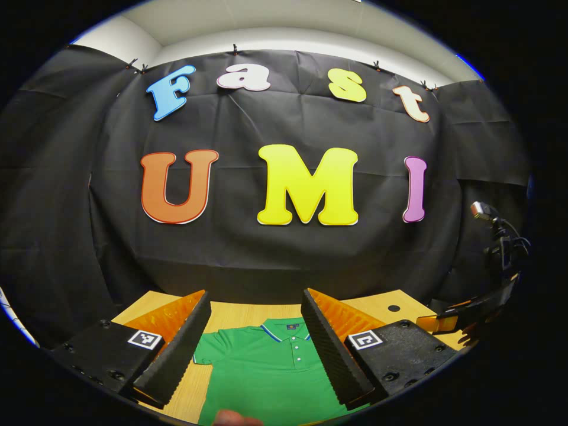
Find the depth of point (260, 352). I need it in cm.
34.6 centimeters
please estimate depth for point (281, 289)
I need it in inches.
24.0 inches
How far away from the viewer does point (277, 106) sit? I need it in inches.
23.9 inches
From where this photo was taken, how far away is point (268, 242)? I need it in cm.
58.9 centimeters
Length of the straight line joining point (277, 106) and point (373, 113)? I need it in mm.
395 millimeters
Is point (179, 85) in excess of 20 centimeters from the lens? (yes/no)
Yes
